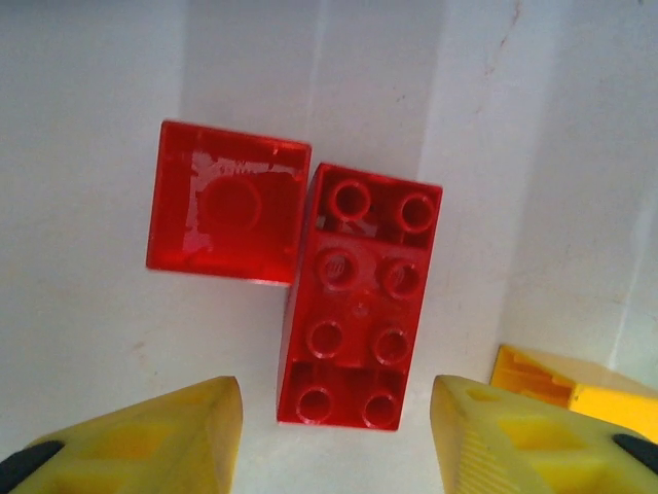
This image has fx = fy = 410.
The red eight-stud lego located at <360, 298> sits 96 mm from the camera.
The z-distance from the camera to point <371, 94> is 113 mm.
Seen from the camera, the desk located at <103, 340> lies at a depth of 106 mm.
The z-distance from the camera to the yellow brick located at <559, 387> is 103 mm.
